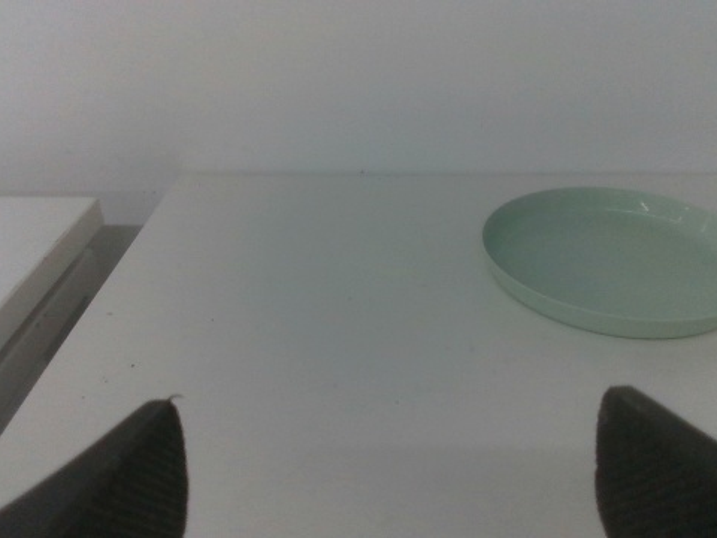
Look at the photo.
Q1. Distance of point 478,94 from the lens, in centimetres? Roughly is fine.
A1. 58 centimetres

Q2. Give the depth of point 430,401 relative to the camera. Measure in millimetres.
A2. 359 millimetres

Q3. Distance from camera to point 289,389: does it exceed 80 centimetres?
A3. no

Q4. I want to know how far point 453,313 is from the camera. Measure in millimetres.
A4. 429 millimetres

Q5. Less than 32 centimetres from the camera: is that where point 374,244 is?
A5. no

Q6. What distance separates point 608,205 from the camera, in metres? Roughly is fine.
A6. 0.53 metres

